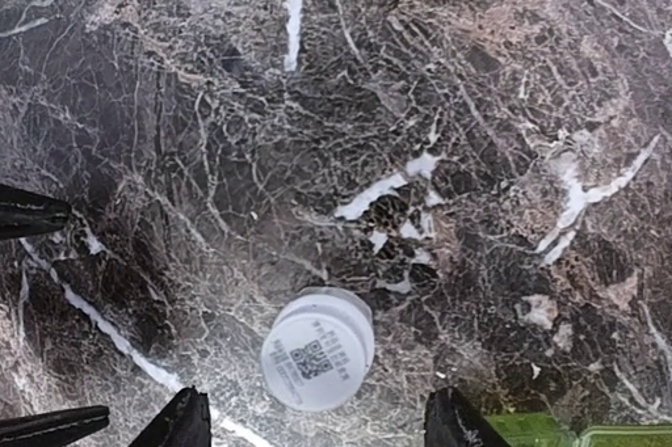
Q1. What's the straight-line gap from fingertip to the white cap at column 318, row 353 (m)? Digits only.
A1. 0.014

